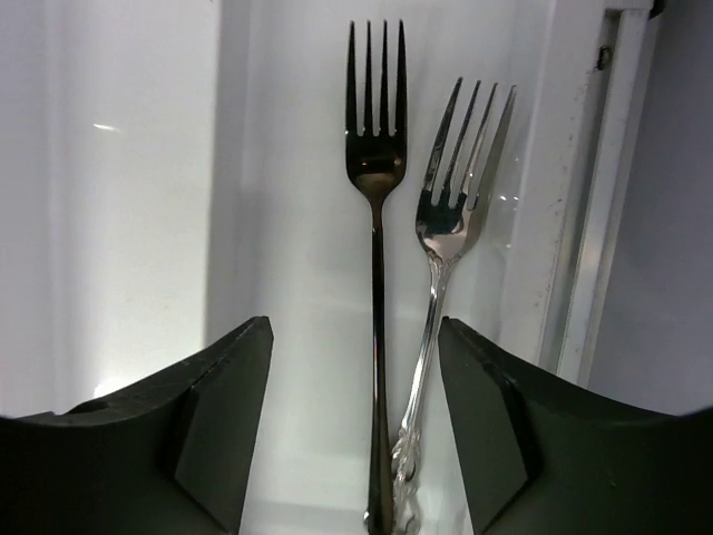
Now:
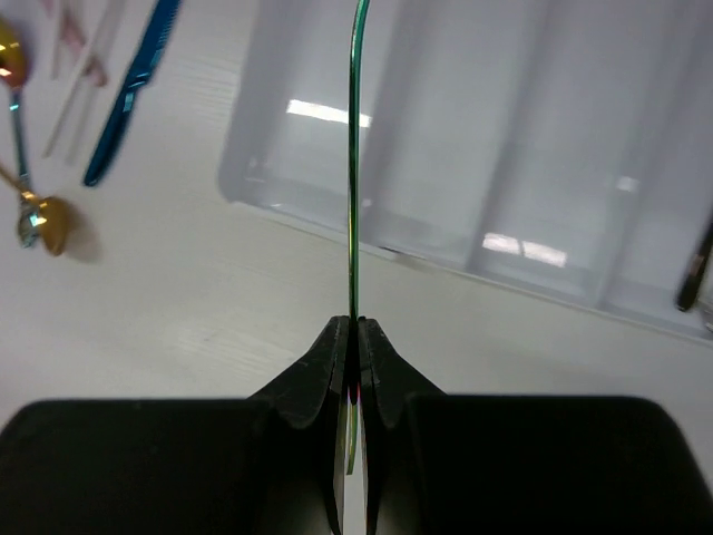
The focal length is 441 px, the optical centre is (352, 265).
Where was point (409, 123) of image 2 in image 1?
out of view
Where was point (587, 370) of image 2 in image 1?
out of view
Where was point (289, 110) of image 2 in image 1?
out of view
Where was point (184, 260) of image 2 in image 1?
out of view
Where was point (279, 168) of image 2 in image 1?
out of view
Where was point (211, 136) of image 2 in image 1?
out of view
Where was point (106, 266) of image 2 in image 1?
out of view
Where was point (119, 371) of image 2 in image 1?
out of view
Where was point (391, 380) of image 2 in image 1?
on the gripper
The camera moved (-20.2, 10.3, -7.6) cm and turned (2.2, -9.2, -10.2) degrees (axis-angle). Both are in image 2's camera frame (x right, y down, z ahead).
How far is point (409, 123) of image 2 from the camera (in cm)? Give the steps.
Same point in image 1: out of view, so can't triangulate
Depth by eye ≈ 30.3 cm
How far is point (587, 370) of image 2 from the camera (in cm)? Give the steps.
Same point in image 1: out of view, so can't triangulate
Depth by eye ≈ 29.5 cm
